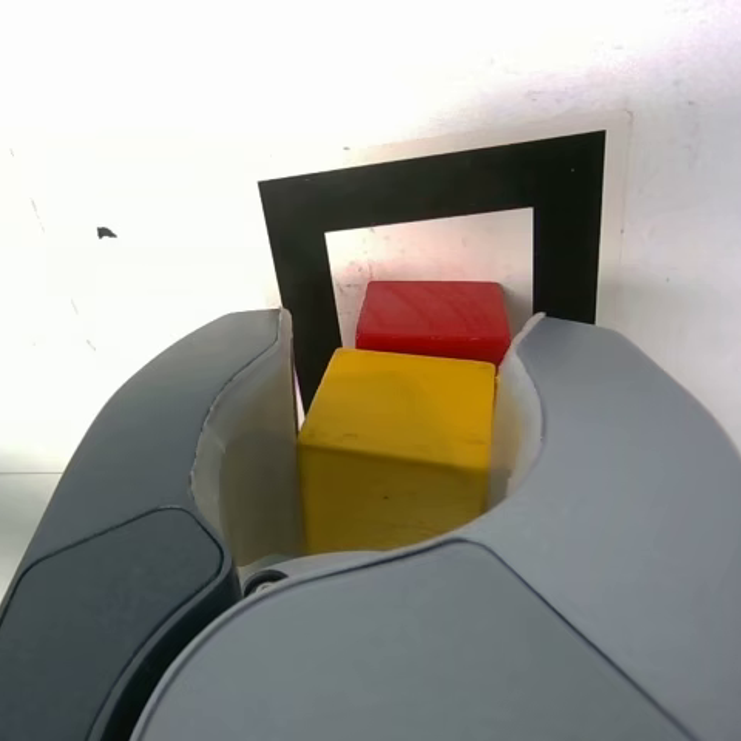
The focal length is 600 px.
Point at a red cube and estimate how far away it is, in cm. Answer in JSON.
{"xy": [414, 317], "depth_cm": 16.8}
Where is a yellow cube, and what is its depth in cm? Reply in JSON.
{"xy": [394, 462], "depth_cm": 12.0}
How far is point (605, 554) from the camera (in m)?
0.061
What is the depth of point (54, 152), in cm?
19.3
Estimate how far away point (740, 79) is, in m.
0.149
